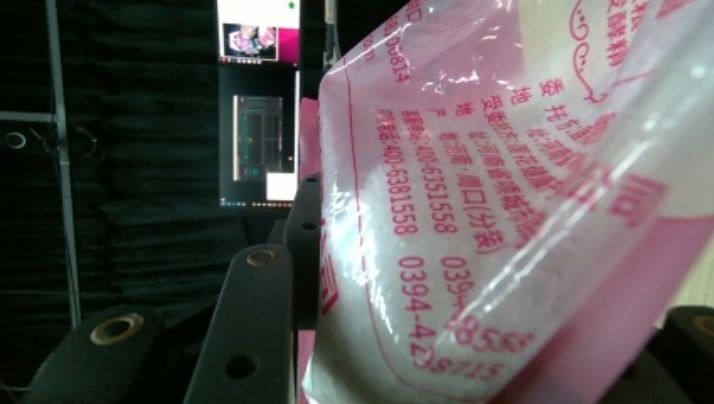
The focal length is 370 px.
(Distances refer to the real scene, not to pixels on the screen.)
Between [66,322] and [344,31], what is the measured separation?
2570mm

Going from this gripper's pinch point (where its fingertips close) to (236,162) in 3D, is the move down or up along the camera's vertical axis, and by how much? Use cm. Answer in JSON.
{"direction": "up", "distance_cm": 20.2}

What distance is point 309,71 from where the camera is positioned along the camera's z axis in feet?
5.996

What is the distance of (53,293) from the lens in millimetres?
2308

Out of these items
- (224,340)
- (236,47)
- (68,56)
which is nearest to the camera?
(224,340)

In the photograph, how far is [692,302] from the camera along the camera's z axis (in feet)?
0.664

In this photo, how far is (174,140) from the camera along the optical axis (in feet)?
7.197

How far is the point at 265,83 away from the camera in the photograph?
1810 mm

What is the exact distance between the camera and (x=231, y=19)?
1.794 meters

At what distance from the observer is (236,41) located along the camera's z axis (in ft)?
5.923

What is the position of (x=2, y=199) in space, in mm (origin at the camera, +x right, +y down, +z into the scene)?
(-2142, -17, 2196)

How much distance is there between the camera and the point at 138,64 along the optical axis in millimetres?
2126

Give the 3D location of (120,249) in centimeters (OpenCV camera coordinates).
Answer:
(-147.9, 29.9, 227.2)

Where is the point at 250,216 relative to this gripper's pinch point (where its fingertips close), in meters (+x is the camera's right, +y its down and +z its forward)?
(-0.561, 0.071, 1.776)

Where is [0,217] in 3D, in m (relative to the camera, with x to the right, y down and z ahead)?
(-2.166, 0.096, 2.210)

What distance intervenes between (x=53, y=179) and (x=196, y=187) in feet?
2.818

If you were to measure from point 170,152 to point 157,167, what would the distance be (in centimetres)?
12.7

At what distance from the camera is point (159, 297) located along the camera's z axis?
2310mm

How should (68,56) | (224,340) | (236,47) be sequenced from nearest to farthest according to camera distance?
(224,340) < (236,47) < (68,56)

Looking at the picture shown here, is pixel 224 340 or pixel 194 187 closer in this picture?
pixel 224 340

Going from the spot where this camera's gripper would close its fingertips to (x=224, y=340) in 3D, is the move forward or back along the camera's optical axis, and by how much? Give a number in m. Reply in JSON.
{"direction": "back", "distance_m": 0.055}

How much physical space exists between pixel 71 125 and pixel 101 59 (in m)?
0.432

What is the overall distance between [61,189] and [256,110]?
1.409m

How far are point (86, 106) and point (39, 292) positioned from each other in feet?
3.998

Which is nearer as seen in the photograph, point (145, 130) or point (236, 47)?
point (236, 47)

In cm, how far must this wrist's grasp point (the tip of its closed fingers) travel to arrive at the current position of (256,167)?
181.0

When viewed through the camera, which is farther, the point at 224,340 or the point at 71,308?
the point at 71,308
